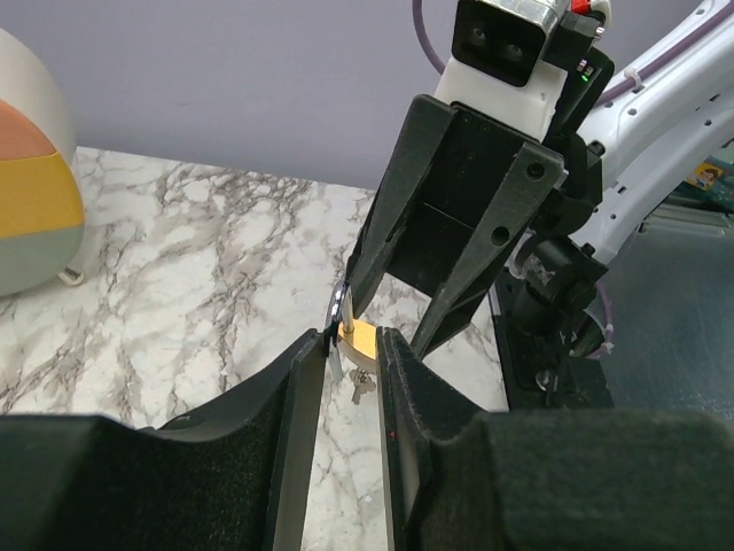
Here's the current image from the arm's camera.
The spot at column 470, row 35 or the spot at column 312, row 78, which one's closer? The spot at column 470, row 35
distance from camera to the spot at column 548, row 158? 19.9 cm
Checking: how far is the spot at column 424, row 88 from the spot at column 36, row 394? 61.6 cm
